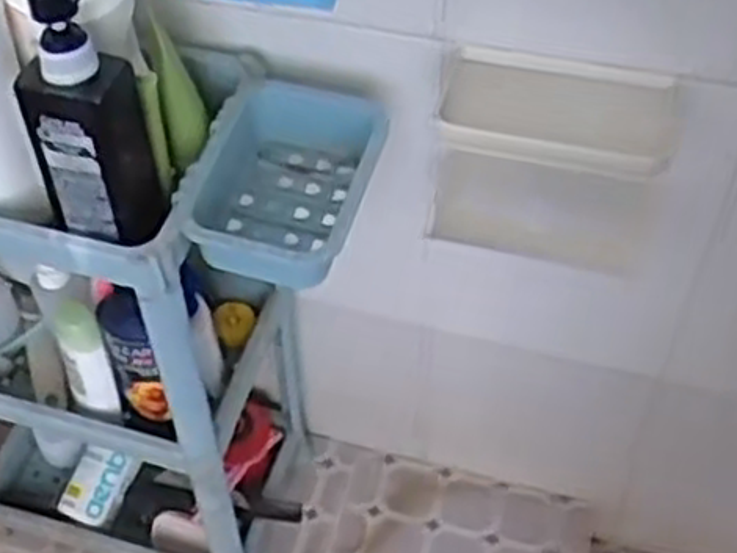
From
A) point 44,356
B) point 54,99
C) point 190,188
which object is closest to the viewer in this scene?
point 54,99

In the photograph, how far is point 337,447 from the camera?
4.653ft

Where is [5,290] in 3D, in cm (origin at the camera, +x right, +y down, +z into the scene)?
(-37.4, 1.5, 110.0)

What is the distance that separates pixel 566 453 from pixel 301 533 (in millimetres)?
339

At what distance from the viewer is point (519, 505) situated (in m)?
1.38

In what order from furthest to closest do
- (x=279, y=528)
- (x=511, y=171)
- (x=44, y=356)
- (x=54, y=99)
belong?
1. (x=279, y=528)
2. (x=44, y=356)
3. (x=511, y=171)
4. (x=54, y=99)

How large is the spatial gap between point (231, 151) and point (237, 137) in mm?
13

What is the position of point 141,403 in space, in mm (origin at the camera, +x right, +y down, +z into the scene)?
(-219, 122, 1038)

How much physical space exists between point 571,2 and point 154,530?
0.80 metres

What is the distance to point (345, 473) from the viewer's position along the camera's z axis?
142.3cm

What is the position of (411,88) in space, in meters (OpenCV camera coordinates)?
(0.036, -0.160, 0.919)

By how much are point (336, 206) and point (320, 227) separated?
2.6cm

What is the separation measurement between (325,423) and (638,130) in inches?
26.35

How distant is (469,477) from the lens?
4.582 ft

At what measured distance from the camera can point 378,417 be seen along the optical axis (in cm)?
135.5

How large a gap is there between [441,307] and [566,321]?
5.04 inches

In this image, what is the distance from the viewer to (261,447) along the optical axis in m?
1.35

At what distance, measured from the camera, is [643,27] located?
2.734ft

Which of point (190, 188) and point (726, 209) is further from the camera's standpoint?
point (726, 209)

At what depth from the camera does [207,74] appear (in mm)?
923

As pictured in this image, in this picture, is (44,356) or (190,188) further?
(44,356)

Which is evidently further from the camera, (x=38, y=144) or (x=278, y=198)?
(x=278, y=198)

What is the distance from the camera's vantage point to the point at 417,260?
3.543 feet
